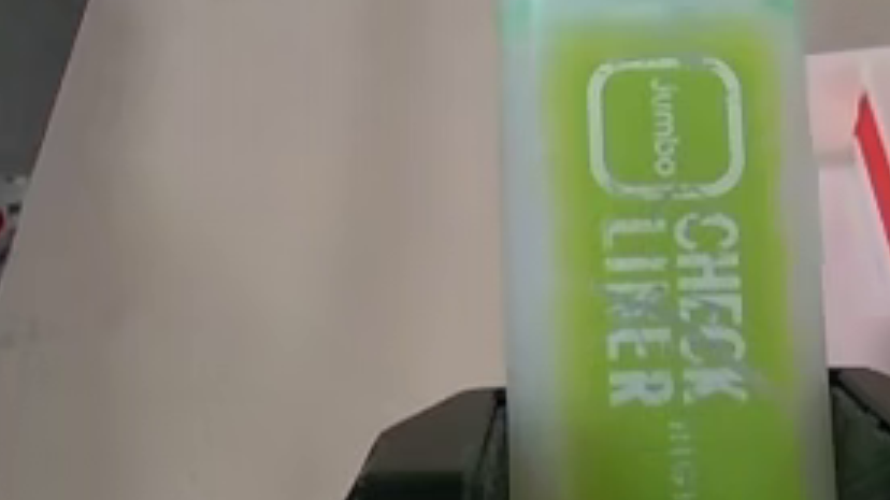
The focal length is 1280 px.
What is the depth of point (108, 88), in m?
0.21
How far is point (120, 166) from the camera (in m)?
0.20
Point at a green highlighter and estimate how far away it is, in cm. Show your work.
Pixel: (672, 446)
Edges: (508, 295), (817, 282)
Apparent span = √((817 − 508)² + (295 − 282)²) = 309 px
Actual span ≈ 2.2 cm
Distance = focal length × actual span ÷ apparent span = 1280 × 2.2 ÷ 309 = 9.1 cm
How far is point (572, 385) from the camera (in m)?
0.09
